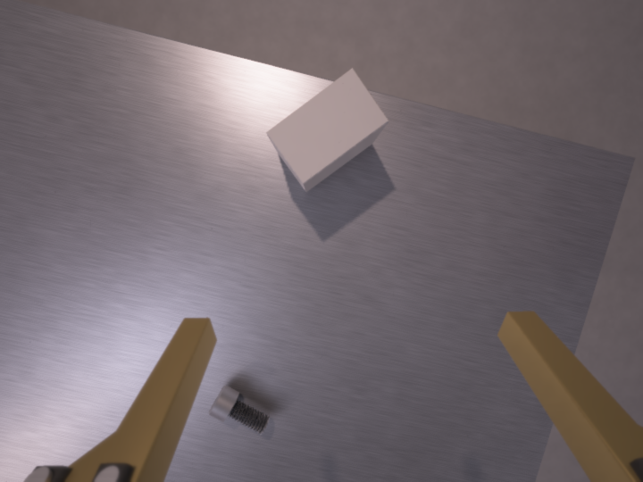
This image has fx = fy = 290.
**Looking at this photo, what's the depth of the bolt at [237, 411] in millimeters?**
I'd estimate 309 mm.

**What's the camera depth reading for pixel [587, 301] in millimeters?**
The camera is 327 mm from pixel [587, 301].

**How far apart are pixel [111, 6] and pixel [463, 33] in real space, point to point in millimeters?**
About 1091 mm, straight-line.

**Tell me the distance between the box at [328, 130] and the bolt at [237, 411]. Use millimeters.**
Around 297 mm, point to point.

